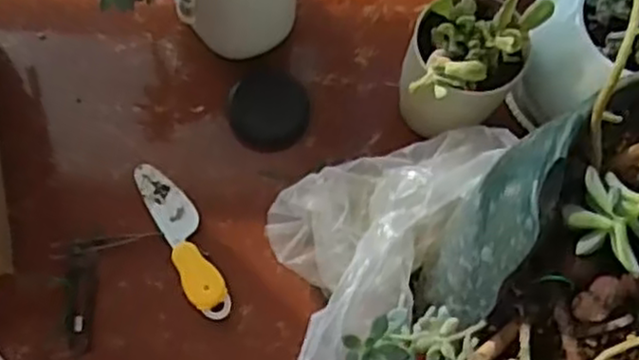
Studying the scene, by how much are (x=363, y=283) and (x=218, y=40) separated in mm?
269

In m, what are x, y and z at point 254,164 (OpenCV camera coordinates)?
(-0.051, -0.012, 0.564)

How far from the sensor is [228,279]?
526 millimetres

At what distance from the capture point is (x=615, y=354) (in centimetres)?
32.1

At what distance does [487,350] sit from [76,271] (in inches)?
11.96

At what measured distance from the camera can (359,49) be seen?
601 mm

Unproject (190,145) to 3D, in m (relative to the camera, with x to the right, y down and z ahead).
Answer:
(-0.101, -0.027, 0.564)

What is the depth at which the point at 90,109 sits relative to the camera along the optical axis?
563mm

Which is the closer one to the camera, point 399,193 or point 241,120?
point 399,193

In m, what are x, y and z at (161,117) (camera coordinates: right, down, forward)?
(-0.125, -0.049, 0.568)

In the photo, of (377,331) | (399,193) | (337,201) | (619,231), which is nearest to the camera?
(619,231)

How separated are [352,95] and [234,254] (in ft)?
0.524

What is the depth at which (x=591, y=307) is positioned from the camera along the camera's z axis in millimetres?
319

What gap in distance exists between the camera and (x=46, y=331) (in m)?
0.506

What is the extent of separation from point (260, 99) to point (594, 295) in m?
0.325

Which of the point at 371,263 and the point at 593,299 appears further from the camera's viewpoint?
the point at 371,263

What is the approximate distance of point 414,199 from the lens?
426 millimetres

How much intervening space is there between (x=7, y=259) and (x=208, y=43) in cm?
22.8

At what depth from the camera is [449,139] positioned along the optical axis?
512 millimetres

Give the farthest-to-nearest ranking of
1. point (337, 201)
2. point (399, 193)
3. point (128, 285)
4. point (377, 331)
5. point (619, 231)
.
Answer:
point (128, 285)
point (337, 201)
point (399, 193)
point (377, 331)
point (619, 231)

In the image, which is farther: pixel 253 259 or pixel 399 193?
pixel 253 259

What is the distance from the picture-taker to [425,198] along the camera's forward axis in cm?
42.4

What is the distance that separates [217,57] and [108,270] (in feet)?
0.626
